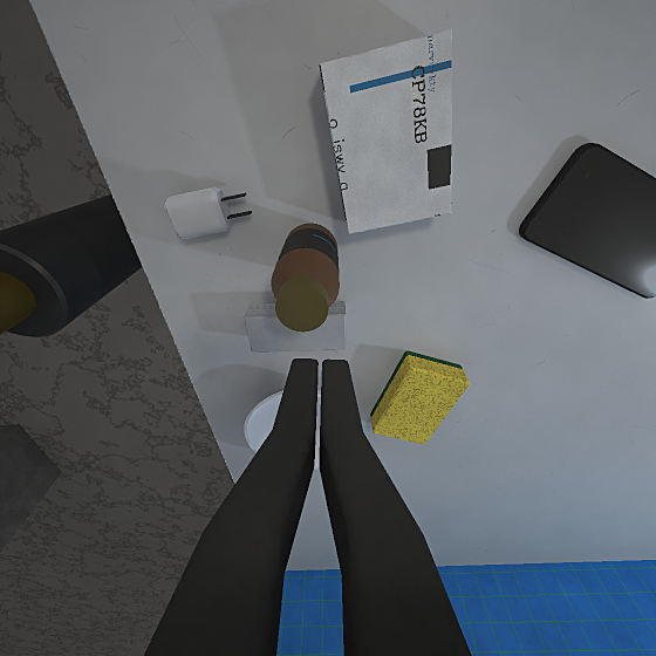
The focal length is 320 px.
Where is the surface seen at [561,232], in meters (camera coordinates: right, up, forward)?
(0.180, 0.074, 0.248)

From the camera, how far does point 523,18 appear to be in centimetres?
18.9

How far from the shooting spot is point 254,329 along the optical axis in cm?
27.8

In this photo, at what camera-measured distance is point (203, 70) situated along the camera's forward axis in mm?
203

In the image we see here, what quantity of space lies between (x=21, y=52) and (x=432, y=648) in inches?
47.71

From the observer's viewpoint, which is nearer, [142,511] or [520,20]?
[520,20]

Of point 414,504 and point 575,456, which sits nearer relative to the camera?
point 575,456

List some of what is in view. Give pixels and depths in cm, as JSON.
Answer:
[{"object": "phone", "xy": [600, 218], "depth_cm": 24.2}, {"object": "plug", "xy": [200, 212], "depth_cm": 22.8}, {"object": "box", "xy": [393, 131], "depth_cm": 19.3}, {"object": "block", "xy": [285, 339], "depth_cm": 28.3}, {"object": "bottle", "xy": [306, 278], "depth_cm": 18.2}, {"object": "sponge", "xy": [417, 397], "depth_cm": 31.7}]

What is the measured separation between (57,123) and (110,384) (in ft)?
2.99

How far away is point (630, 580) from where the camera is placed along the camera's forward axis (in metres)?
0.54

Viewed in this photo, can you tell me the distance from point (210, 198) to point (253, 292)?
0.09 meters

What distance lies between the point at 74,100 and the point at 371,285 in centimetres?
24.5

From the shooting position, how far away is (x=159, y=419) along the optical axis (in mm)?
1410

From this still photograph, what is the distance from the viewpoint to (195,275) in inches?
10.98

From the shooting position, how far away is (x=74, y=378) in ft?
4.21

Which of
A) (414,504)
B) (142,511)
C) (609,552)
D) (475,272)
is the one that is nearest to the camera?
(475,272)

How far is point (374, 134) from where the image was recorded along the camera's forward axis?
7.62 inches

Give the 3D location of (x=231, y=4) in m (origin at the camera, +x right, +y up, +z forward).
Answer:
(-0.056, 0.188, 0.187)
